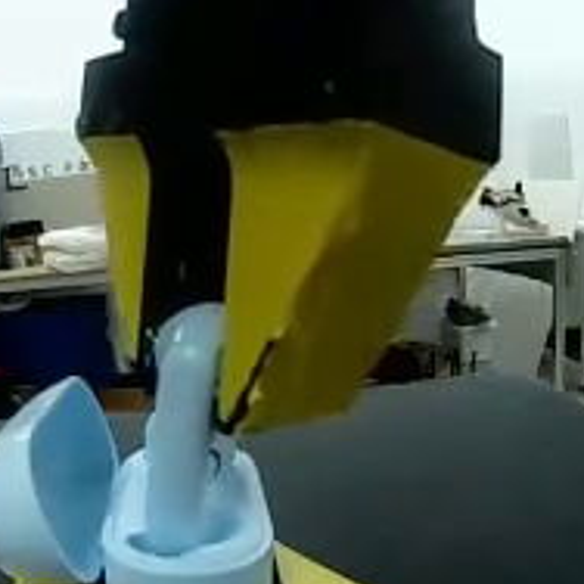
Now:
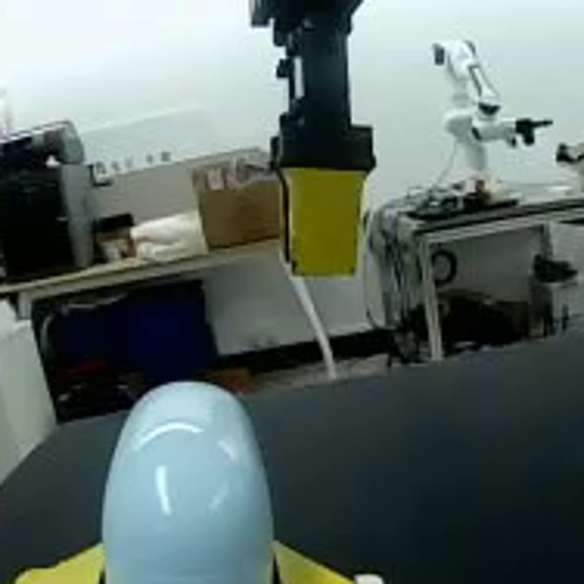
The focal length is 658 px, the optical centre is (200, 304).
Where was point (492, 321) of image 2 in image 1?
[398, 360]
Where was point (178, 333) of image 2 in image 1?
[76, 347]
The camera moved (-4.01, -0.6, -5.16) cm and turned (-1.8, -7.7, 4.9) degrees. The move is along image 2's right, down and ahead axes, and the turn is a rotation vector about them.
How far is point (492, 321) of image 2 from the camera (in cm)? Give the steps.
Same point in image 1: (398, 360)
Lens distortion: too large to triangulate
Estimated depth ≈ 273.9 cm
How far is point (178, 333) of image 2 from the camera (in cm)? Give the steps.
Same point in image 1: (76, 347)
Lens distortion: small
Corrected for the turn = (76, 347) rotated by (1.8, 7.7, -4.9) degrees = (169, 332)
Disparity in x = 169 - 178 = -9 px, too small to triangulate
Estimated depth ≈ 288.6 cm
